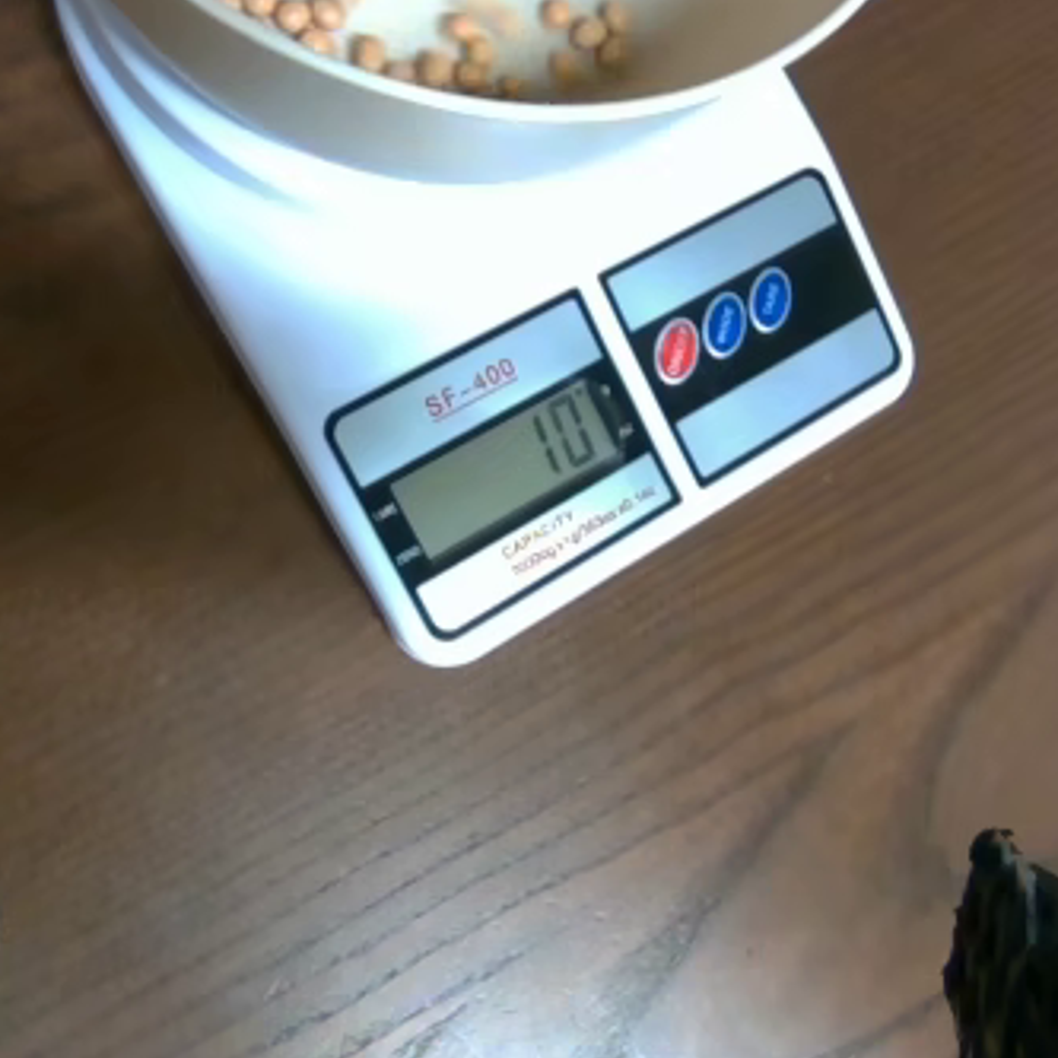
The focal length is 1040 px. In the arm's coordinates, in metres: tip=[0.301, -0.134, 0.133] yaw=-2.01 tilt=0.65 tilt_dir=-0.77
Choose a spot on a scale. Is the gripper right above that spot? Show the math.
Scale: pixel (554, 354)
Going straight down, the gripper lands at: (321, 793)
Error right in the image ~ 0.047 m
Error up in the image ~ 0.098 m
Image right, in the arm's axes = (cos(yaw), sin(yaw)) = (cos(-2.01), sin(-2.01)) = (-0.425, -0.905)
Image up, in the arm's axes = (-sin(yaw), cos(yaw)) = (0.905, -0.425)
Move = error right * image right + error up * image up = 0.047 * (-0.425, -0.905) + 0.098 * (0.905, -0.425) = (0.069, -0.084) m
Goal = tip + move = (0.301, -0.134) + (0.069, -0.084) = (0.370, -0.218) m
Distance to move = sqrt(0.069**2 + (-0.084)**2) = 0.109 m
Lined up (within 0.02 m)? 0.109 >= 0.02, so no
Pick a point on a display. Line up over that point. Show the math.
Display: pixel (548, 449)
Going straight down, the gripper lands at: (321, 793)
Error right in the image ~ 0.046 m
Error up in the image ~ 0.077 m
Image right, in the arm's axes = (cos(yaw), sin(yaw)) = (cos(-2.01), sin(-2.01)) = (-0.425, -0.905)
Image up, in the arm's axes = (-sin(yaw), cos(yaw)) = (0.905, -0.425)
Move = error right * image right + error up * image up = 0.046 * (-0.425, -0.905) + 0.077 * (0.905, -0.425) = (0.050, -0.074) m
Goal = tip + move = (0.301, -0.134) + (0.050, -0.074) = (0.351, -0.208) m
Distance to move = sqrt(0.050**2 + (-0.074)**2) = 0.089 m
Lined up already (within 0.02 m)? 0.089 >= 0.02, so no
